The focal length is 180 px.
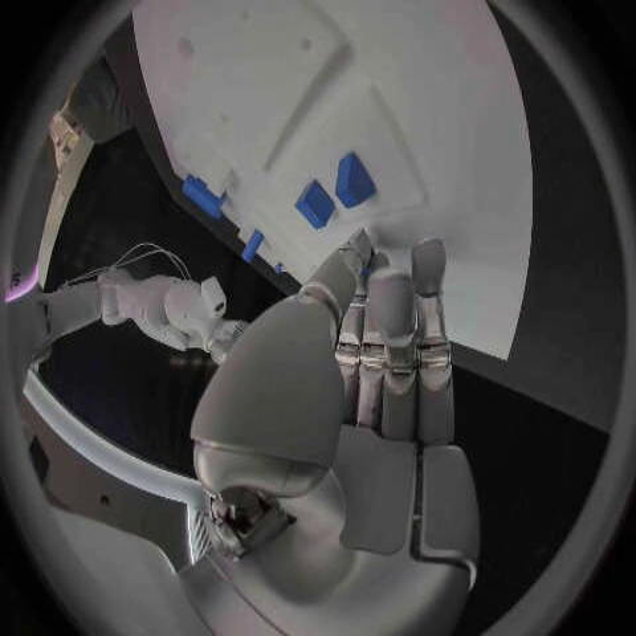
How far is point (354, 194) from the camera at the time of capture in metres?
0.073

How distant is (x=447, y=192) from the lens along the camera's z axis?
0.217ft

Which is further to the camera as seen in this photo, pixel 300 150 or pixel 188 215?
pixel 188 215

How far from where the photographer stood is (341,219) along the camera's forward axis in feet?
0.396

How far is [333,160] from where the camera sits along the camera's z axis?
84 mm

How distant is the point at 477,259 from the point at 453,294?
4.3 cm

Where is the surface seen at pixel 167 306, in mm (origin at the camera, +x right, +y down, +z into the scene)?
(-270, -17, 249)

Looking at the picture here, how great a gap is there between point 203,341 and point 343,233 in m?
0.293

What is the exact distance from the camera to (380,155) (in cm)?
6.6

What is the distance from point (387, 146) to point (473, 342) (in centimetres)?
18.0

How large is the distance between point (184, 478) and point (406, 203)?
7.058 feet

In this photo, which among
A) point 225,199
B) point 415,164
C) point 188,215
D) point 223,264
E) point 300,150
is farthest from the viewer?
point 223,264

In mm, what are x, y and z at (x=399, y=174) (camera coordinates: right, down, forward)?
(37, -54, 69)

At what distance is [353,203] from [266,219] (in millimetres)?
153

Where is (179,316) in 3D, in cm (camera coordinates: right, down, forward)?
(-24.4, -0.4, 25.5)

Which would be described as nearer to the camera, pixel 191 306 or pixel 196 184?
pixel 196 184

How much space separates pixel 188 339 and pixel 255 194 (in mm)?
255

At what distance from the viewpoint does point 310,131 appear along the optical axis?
0.080 meters

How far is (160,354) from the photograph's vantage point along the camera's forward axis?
0.765m

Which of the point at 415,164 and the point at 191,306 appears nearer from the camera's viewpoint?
the point at 415,164

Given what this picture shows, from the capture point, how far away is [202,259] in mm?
631

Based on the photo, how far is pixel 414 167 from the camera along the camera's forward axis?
66 mm

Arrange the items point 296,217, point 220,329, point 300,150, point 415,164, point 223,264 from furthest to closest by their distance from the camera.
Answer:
point 223,264 → point 220,329 → point 296,217 → point 300,150 → point 415,164
